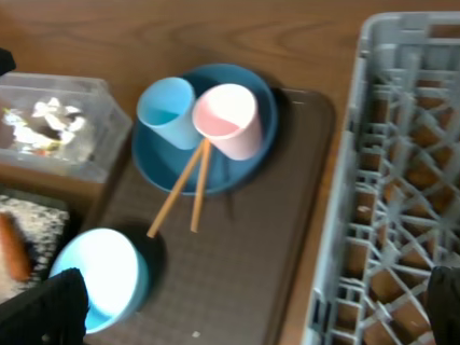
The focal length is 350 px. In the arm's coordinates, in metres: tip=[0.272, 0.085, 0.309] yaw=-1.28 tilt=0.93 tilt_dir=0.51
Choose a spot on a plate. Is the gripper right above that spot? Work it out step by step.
Plate: at (159, 159)
Going straight down, the gripper lands at: (332, 332)
Error right in the image: about -0.220 m
Error up in the image: about 0.228 m
Image right, in the arm's axes = (cos(yaw), sin(yaw)) = (cos(-1.28), sin(-1.28)) = (0.287, -0.958)
Image up, in the arm's axes = (-sin(yaw), cos(yaw)) = (0.958, 0.287)
Move = error right * image right + error up * image up = -0.220 * (0.287, -0.958) + 0.228 * (0.958, 0.287) = (0.155, 0.276) m
Target = tip + move = (0.272, 0.085) + (0.155, 0.276) = (0.427, 0.361) m
Distance to move = sqrt(0.155^2 + 0.276^2) = 0.317 m
Lined up (within 0.02 m)? 0.317 >= 0.02, so no
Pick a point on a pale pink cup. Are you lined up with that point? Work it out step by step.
Pale pink cup: at (226, 112)
Going straight down, the gripper lands at: (332, 332)
Error right in the image: about -0.101 m
Error up in the image: about 0.249 m
Image right, in the arm's axes = (cos(yaw), sin(yaw)) = (cos(-1.28), sin(-1.28)) = (0.287, -0.958)
Image up, in the arm's axes = (-sin(yaw), cos(yaw)) = (0.958, 0.287)
Move = error right * image right + error up * image up = -0.101 * (0.287, -0.958) + 0.249 * (0.958, 0.287) = (0.210, 0.168) m
Target = tip + move = (0.272, 0.085) + (0.210, 0.168) = (0.482, 0.253) m
Distance to move = sqrt(0.210^2 + 0.168^2) = 0.269 m
Lined up (within 0.02 m)? 0.269 >= 0.02, so no
